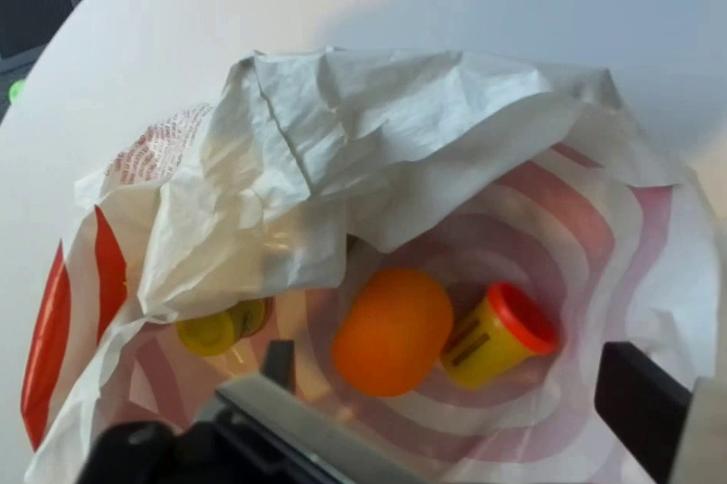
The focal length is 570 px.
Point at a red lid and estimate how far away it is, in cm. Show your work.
Pixel: (524, 319)
Opposite edges: (492, 284), (552, 349)
Apparent size = √((552 - 492)² + (349 - 284)²) = 88 px
Actual size ≈ 4.6 cm
Depth = focal length × actual size / apparent size = 570 × 4.6 / 88 = 29.8 cm
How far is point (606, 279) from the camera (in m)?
0.281
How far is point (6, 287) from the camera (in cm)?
43.6
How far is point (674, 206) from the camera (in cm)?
23.1
